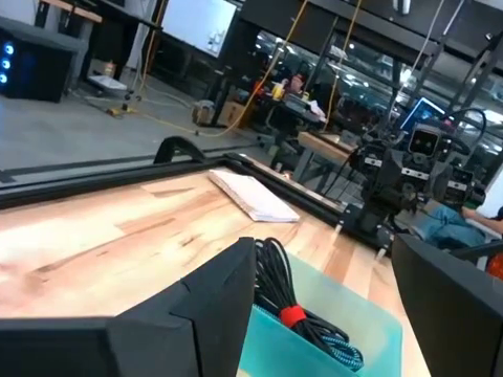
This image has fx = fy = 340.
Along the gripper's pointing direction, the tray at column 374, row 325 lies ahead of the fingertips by 212 millimetres.
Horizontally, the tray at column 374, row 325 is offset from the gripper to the right.
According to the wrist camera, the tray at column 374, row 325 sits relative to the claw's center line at 217 millimetres down.
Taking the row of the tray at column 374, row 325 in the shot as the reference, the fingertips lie above it.
